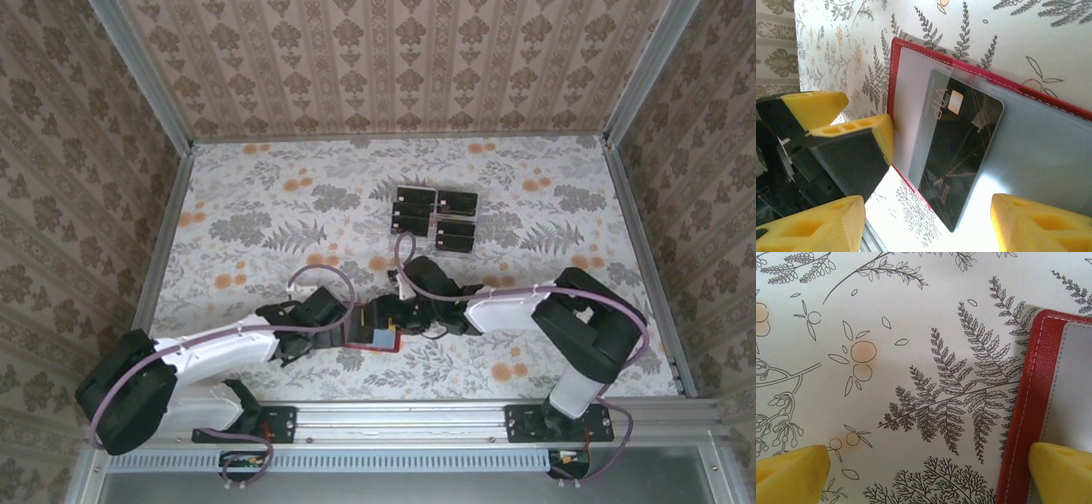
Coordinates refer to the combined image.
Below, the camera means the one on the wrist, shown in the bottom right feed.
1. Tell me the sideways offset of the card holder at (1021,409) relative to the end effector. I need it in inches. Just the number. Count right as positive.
1.7
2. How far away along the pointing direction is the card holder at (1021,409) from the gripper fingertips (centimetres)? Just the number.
1.0
